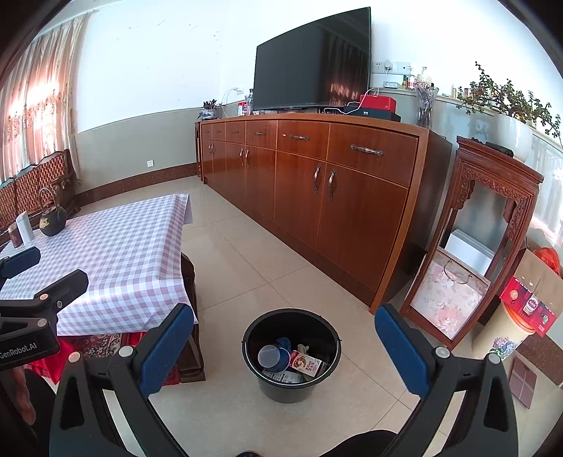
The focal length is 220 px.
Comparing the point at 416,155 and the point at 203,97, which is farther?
the point at 203,97

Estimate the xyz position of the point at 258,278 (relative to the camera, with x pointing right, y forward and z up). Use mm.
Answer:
(-125, 1064, -181)

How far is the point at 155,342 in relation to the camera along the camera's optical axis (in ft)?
0.230

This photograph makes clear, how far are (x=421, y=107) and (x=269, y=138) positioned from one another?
0.840m

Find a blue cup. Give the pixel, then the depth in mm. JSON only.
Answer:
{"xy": [273, 357], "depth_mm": 527}

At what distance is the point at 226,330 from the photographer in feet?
2.548

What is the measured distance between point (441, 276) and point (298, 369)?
0.590 m

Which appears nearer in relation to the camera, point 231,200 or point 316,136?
point 316,136

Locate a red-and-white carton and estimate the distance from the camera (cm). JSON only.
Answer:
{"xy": [306, 366], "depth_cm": 51.5}

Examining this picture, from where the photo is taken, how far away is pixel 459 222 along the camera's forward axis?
2.439ft

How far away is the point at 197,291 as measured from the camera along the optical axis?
0.951 m

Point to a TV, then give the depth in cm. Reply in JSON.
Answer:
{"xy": [313, 60], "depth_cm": 97.4}

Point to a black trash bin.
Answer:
(278, 388)

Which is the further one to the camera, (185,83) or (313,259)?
(185,83)

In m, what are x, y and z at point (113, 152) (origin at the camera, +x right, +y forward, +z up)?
(-2.182, 1.940, 1.148)

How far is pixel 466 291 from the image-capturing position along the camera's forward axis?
21.26 inches

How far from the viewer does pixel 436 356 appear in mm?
61

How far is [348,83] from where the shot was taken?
87.6cm

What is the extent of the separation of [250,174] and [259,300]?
89.7cm

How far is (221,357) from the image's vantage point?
671 mm

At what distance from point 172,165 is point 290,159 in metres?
2.252

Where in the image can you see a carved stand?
(520, 221)

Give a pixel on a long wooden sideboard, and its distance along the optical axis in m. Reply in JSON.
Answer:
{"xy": [334, 197], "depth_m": 0.893}
